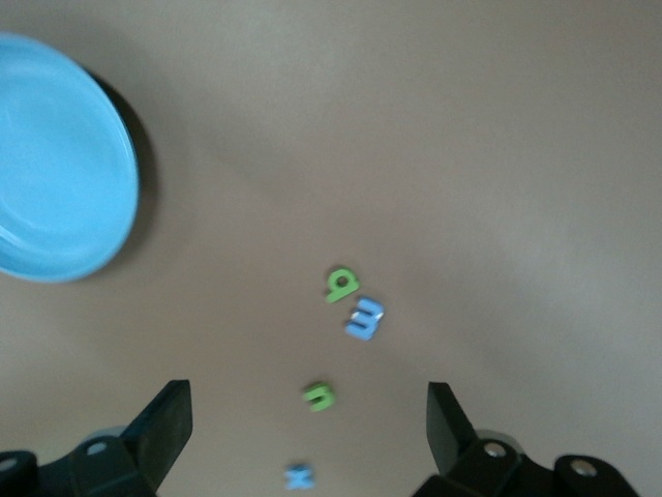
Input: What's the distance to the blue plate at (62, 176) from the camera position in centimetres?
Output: 35.2 centimetres
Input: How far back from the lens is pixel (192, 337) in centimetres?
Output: 39.0 centimetres
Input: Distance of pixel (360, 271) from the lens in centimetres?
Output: 36.2 centimetres
